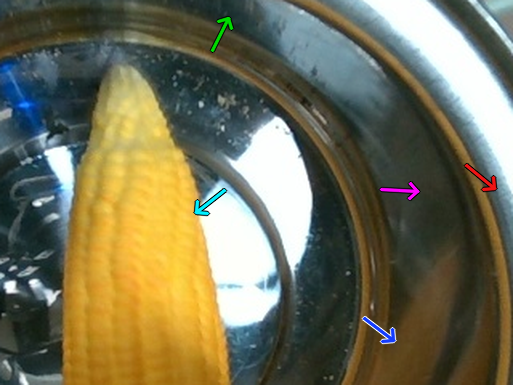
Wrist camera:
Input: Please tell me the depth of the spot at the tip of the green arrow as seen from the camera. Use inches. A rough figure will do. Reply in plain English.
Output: It's roughly 7 inches from the lens.
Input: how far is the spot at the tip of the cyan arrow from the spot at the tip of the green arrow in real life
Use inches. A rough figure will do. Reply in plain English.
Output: Roughly 2 inches.
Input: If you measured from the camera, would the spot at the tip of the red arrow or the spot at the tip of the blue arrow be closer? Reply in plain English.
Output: Going with the spot at the tip of the red arrow.
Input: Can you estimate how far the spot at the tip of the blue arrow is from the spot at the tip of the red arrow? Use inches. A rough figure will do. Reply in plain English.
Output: I'd say 3 inches.
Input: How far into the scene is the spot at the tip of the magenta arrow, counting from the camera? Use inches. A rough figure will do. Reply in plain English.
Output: Approximately 7 inches.
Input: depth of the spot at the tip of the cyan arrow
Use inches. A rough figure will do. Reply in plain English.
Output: The spot at the tip of the cyan arrow sits about 7 inches away.
